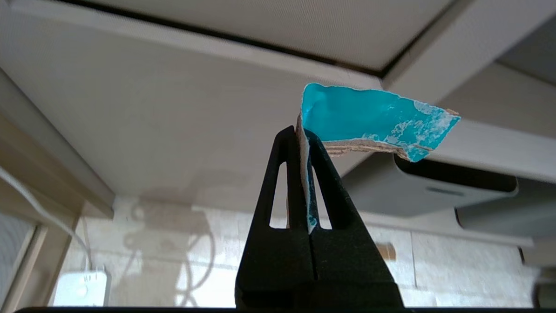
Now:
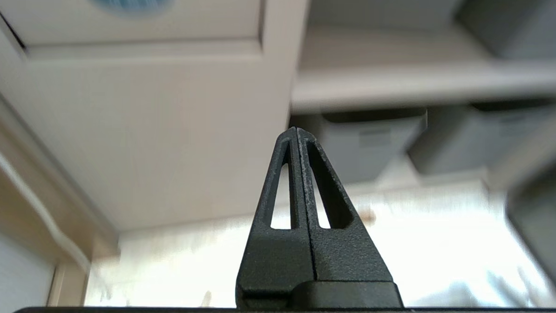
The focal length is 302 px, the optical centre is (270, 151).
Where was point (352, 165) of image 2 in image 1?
[395, 203]
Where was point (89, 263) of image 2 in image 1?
[76, 221]
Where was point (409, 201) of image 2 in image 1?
[435, 248]
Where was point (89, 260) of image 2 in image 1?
[77, 216]
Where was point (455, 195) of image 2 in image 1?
[484, 255]
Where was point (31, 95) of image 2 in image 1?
[27, 54]
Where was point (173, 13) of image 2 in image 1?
[272, 7]
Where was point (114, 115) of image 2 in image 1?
[139, 103]
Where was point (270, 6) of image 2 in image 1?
[433, 47]
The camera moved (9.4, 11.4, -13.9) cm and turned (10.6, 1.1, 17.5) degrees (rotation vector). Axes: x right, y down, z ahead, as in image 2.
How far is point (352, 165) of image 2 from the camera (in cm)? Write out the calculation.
In image 1: (395, 203)
Lens distortion: small
Corrected for the turn = (395, 203) rotated by (-10.6, -1.1, -17.5) degrees = (412, 220)
Shift in x = 412 - 352 = 60 px
Pixels from centre = 412 - 270 = 142 px
Depth = (focal length * move right - pixels from centre * move ahead) / shift = (302 * 9.4 - 142 * (-13.9)) / 60 = (2838.8 - (-1973.8)) / 60 = 4812.6 / 60 = 80.2 cm
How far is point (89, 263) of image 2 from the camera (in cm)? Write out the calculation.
In image 1: (76, 221)
Lens distortion: small
Corrected for the turn = (76, 221) rotated by (-10.6, -1.1, -17.5) degrees = (93, 347)
Shift in y = 347 - 263 = 84 px
Pixels from centre = 347 - 151 = 196 px
Depth = (focal length * move down - pixels from centre * move ahead) / shift = (302 * 11.4 - 196 * (-13.9)) / 84 = (3442.8 - (-2724.4)) / 84 = 6167.2 / 84 = 73.4 cm
